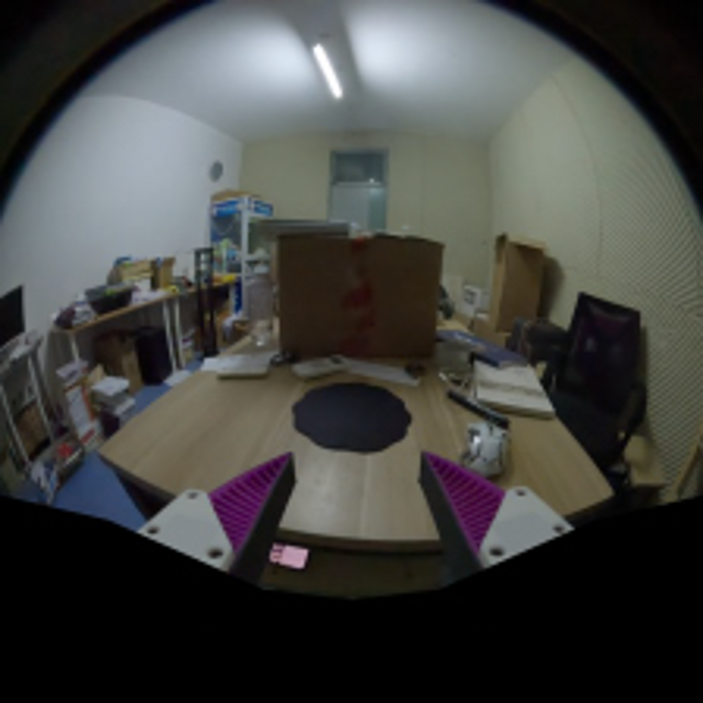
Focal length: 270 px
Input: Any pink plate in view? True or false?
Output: False
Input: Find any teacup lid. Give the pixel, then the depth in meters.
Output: I'd need a view that shows the teacup lid, and this one doesn't.
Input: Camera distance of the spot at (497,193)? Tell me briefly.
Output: The spot at (497,193) appears at a camera distance of 2.91 m.
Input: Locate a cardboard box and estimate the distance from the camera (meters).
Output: (356,296), 0.67 m
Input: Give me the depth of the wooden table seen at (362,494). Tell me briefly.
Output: The distance between the lens and the wooden table seen at (362,494) is 0.29 m.
